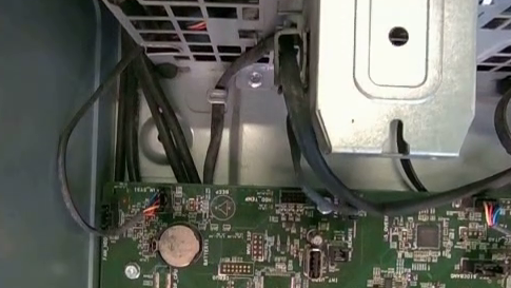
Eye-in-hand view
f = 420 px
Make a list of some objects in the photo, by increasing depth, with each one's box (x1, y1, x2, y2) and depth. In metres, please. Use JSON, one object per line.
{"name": "black cable", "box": [286, 118, 358, 215], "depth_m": 0.155}
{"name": "black cable", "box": [203, 35, 275, 184], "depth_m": 0.190}
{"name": "black cable", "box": [399, 158, 428, 192], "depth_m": 0.211}
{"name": "black cable", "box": [141, 55, 200, 184], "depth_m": 0.216}
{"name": "black cable", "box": [133, 55, 190, 184], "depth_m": 0.217}
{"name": "black cable", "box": [114, 69, 129, 183], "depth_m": 0.220}

